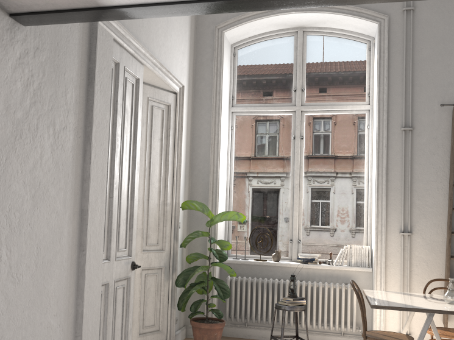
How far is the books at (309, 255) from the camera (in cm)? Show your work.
Edges: (297, 254), (320, 256)
Actual size ≈ 28.1 cm
Size in pixels = √((320 − 297)² + (256 − 254)²) = 23 px
Focal length ≈ 540 px
Distance = focal length × actual size / size in pixels = 540 × 28.1 / 23 = 659.7 cm
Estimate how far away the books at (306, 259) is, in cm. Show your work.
Edges: (297, 259), (317, 259)
Actual size ≈ 24.4 cm
Size in pixels = 317 − 297 = 20 px
Distance = focal length × actual size / size in pixels = 540 × 24.4 / 20 = 658.8 cm
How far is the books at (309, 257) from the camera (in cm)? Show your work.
Edges: (298, 256), (318, 257)
Actual size ≈ 24.1 cm
Size in pixels = √((318 − 298)² + (257 − 256)²) = 20 px
Distance = focal length × actual size / size in pixels = 540 × 24.1 / 20 = 650.7 cm
